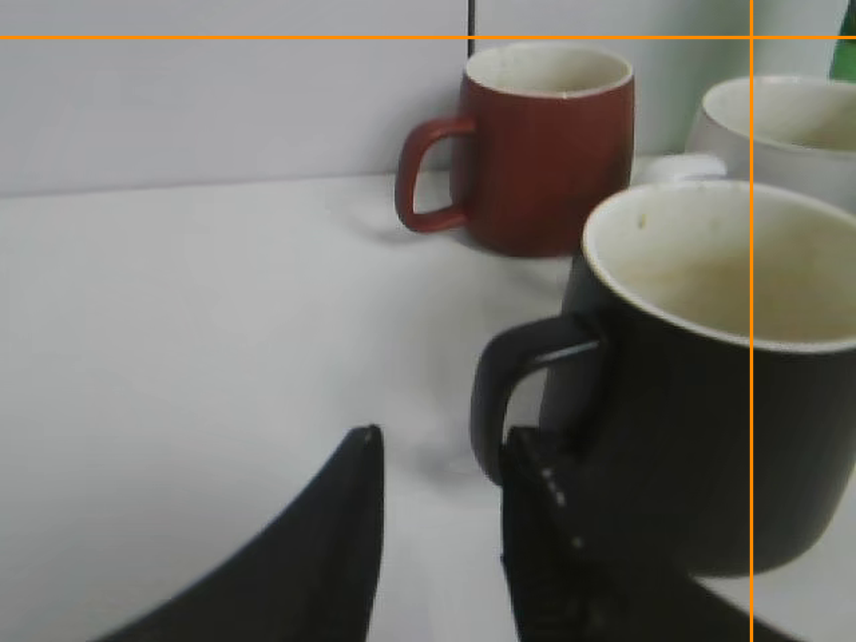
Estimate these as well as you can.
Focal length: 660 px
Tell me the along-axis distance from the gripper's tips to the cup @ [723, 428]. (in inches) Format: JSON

{"value_in": 1.1}

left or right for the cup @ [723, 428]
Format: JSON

{"value": "right"}

